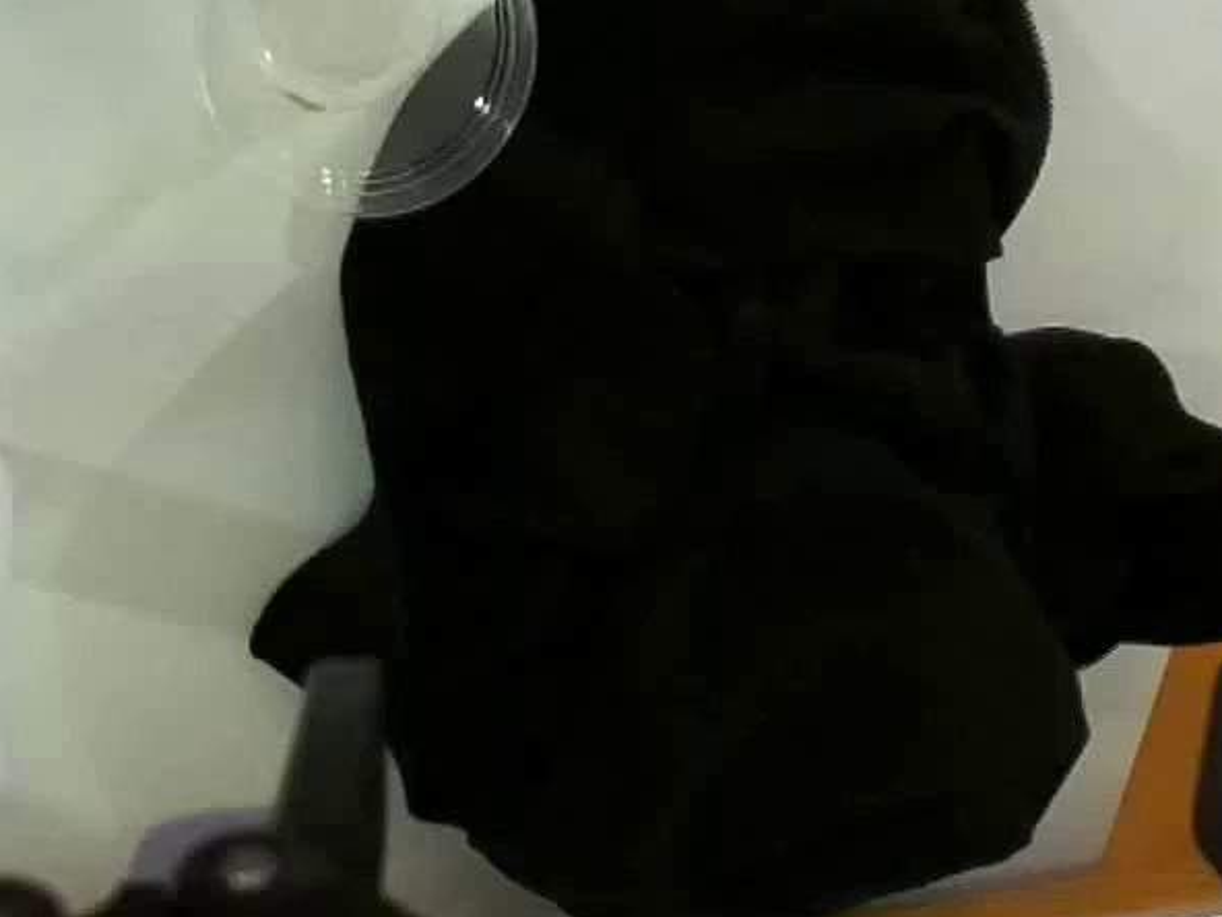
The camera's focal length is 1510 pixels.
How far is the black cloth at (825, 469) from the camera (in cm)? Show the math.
True size ~ 30.1 cm
Opposite edges: (523, 126), (1076, 754)
Apparent size = sqrt((1076 - 523)**2 + (754 - 126)**2) = 837 px
Distance = focal length * true size / apparent size = 1510 * 30.1 / 837 = 54.3 cm
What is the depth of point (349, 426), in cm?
57.7
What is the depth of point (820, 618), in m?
0.523
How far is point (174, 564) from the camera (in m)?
0.591
